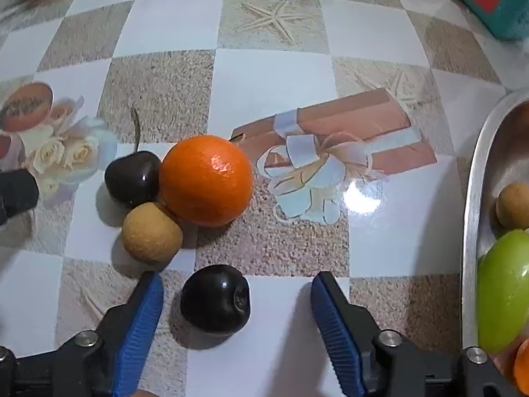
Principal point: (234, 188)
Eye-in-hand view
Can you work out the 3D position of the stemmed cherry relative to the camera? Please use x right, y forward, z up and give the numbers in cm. (-4.3, 12.7, 0.8)
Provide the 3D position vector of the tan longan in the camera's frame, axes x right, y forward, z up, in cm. (-3.1, 11.6, -1.6)
